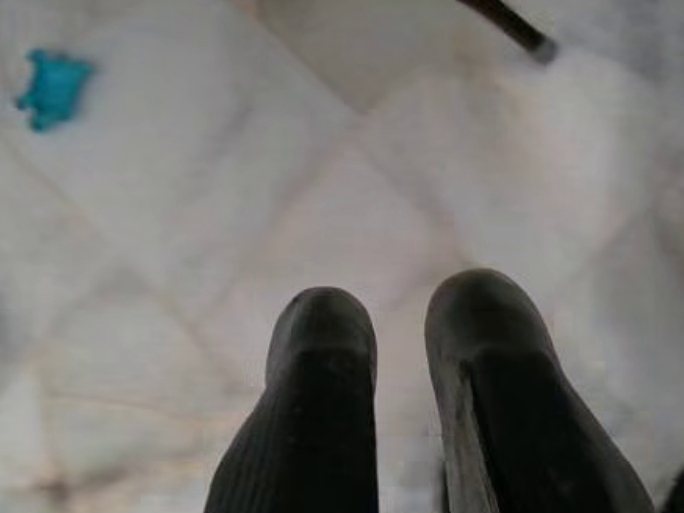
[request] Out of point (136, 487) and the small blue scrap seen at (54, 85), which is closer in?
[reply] point (136, 487)
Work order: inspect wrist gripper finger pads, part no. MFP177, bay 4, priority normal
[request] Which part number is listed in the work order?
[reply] MFP177
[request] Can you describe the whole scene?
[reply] Two dark, rounded gripper fingers reach up from the bottom of the view over a pale, marbled floor with diagonal tile lines. A small teal-blue object of irregular shape lies at the upper left. At the top right, the end of a dark, stick-like object pokes into view.
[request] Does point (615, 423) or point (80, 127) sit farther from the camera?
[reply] point (80, 127)
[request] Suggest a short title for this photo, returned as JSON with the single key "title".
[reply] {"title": "Dark Gripper Fingers Above a Pale Tiled Floor"}
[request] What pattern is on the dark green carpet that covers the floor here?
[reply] No carpet; the floor is pale, marbled tile.
